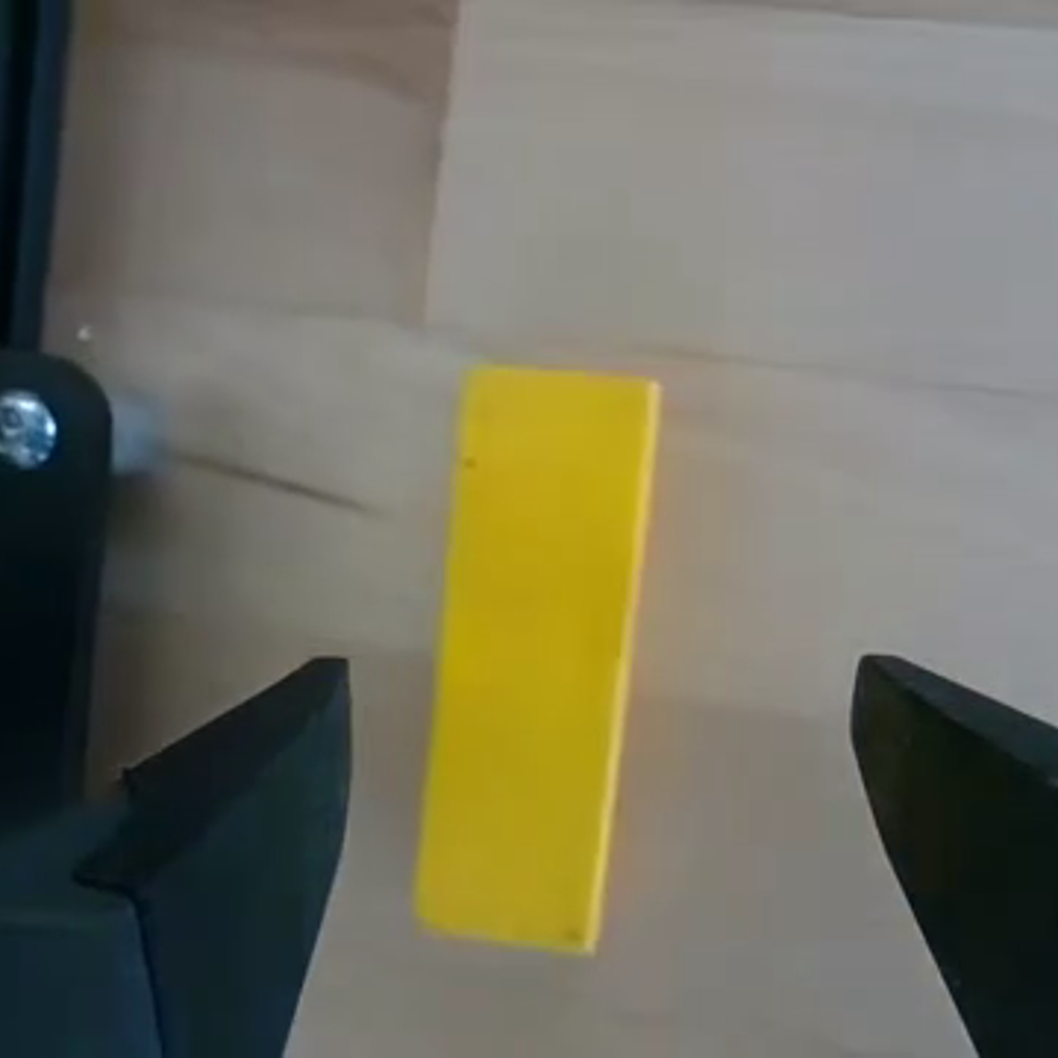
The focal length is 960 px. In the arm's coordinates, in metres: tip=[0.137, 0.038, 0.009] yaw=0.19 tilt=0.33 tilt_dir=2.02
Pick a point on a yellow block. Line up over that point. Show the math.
Yellow block: pixel (553, 474)
Spot straight below the gripper: (587, 672)
Gap right in the image: about -0.004 m
Gap up in the image: about 0.027 m
Image right, in the arm's axes = (cos(yaw), sin(yaw)) = (cos(0.19), sin(0.19)) = (0.982, 0.189)
Image up, in the arm's axes = (-sin(yaw), cos(yaw)) = (-0.189, 0.982)
Move = gap right * image right + gap up * image up = -0.004 * (0.982, 0.189) + 0.027 * (-0.189, 0.982) = (-0.009, 0.026) m
Goal = tip + move = (0.137, 0.038) + (-0.009, 0.026) = (0.128, 0.064) m
Distance to move = sqrt((-0.009)^2 + 0.026^2) = 0.028 m
Lined up before the move (within 0.02 m)? 0.028 >= 0.02, so no
